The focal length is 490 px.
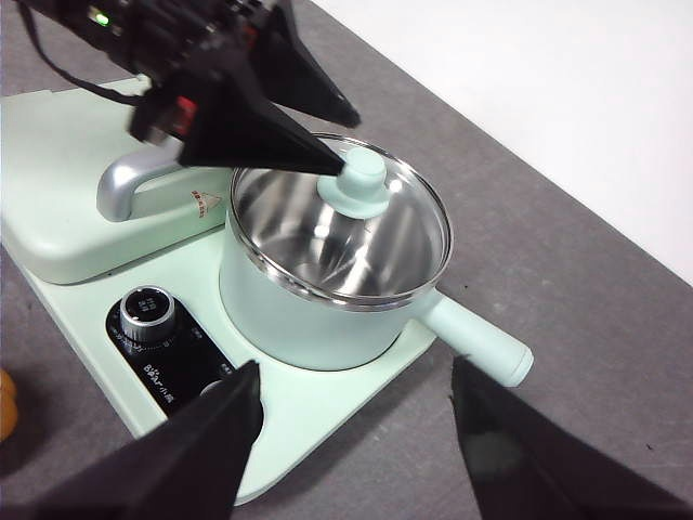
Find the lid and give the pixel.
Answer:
(347, 232)

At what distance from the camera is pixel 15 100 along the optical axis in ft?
1.278

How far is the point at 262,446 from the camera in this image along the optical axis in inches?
12.03

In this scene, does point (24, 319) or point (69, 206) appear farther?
point (24, 319)

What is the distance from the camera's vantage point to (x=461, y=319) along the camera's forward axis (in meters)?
0.339

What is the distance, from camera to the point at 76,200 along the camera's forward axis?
0.342m

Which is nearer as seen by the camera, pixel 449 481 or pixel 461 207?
pixel 449 481

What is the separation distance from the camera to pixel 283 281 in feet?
0.945

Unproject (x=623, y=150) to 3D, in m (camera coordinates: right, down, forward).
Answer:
(0.357, -0.145, 0.654)

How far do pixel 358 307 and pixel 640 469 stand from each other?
33.9cm

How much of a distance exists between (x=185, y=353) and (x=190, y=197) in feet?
0.395

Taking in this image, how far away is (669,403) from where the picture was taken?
0.507 metres

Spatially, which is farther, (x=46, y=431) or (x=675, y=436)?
(x=675, y=436)

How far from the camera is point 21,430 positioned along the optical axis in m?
0.321

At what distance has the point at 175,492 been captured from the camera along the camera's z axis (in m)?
0.078

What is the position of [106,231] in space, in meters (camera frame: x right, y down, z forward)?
(-0.169, -0.019, 0.335)

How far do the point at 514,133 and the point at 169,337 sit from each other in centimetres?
60.8

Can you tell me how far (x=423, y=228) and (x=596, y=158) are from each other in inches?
17.54
